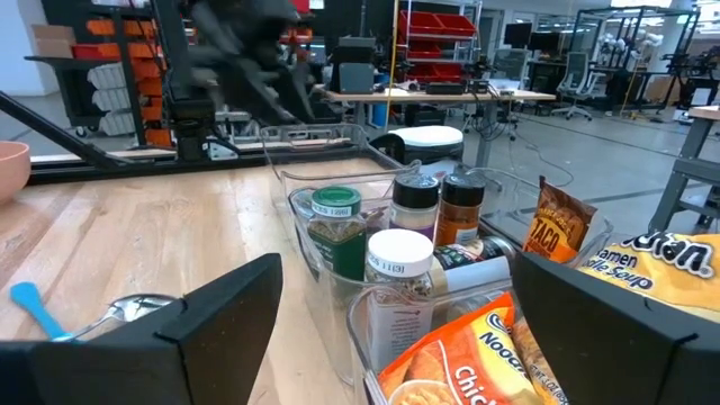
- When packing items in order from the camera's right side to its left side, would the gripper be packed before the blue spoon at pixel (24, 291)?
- Yes
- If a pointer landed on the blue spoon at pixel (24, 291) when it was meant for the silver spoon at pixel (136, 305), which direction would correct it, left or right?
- Right
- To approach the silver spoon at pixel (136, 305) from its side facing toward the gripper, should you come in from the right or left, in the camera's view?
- Right
